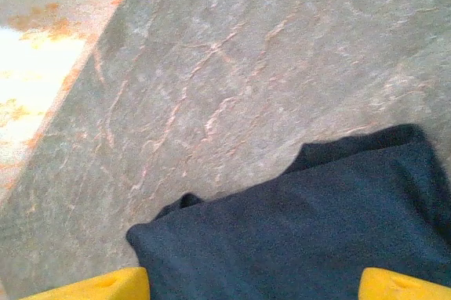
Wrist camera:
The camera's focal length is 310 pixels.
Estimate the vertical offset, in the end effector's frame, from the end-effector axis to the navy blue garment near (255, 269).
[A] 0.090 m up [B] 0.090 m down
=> B
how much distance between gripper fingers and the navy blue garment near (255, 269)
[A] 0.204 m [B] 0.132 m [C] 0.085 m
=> B
